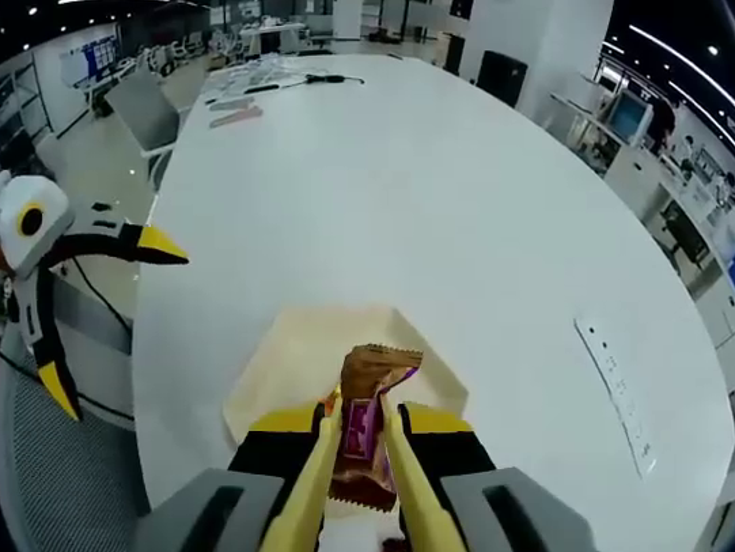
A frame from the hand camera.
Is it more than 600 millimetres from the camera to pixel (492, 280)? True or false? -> false
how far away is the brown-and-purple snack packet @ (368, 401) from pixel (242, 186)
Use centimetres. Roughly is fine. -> That's roughly 44 centimetres.
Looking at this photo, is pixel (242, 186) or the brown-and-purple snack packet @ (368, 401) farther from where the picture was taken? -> Pixel (242, 186) is the more distant one.
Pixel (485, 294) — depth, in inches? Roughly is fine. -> It's roughly 14 inches from the lens.
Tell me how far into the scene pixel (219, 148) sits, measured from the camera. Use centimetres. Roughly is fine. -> Somewhere near 52 centimetres.
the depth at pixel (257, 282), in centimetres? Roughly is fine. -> 33 centimetres or so.
